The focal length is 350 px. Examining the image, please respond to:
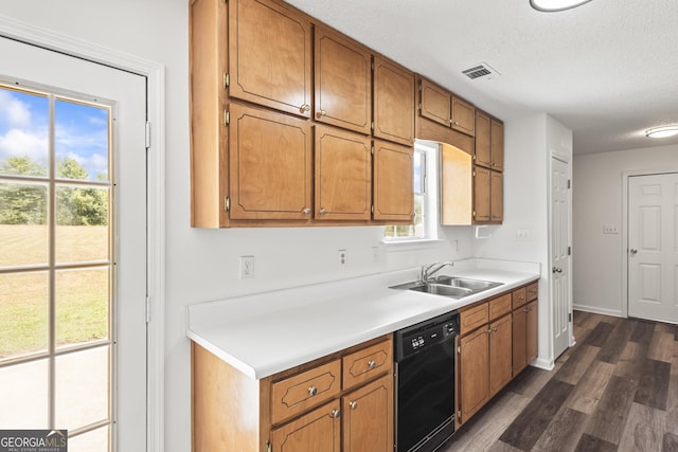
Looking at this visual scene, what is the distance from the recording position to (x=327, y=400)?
147cm

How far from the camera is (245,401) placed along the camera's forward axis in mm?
1342

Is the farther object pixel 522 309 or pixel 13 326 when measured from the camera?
pixel 522 309

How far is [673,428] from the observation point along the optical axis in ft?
7.88

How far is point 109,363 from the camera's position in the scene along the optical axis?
1.48m

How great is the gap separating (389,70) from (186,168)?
1378mm

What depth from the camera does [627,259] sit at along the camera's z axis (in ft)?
16.3

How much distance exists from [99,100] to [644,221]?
6.18 meters

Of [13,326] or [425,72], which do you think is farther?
[425,72]

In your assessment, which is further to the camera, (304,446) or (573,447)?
(573,447)

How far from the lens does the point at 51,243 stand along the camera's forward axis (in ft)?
4.40

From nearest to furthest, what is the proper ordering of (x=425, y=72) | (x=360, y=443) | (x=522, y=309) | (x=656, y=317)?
(x=360, y=443)
(x=425, y=72)
(x=522, y=309)
(x=656, y=317)

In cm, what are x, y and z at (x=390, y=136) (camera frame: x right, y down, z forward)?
(32, -57, 224)

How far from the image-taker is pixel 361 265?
2.51 metres

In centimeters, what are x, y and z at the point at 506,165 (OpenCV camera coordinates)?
(174, -62, 366)

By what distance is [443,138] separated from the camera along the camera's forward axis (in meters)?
2.73

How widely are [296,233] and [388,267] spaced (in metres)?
0.94

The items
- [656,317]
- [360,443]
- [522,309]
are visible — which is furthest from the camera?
[656,317]

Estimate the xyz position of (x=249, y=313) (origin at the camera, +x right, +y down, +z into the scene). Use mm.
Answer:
(-468, 460, 1851)

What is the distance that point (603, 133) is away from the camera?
4129mm

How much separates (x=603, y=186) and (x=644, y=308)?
5.79 ft

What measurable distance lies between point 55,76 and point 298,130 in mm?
961

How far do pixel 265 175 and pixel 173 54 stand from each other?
70 centimetres
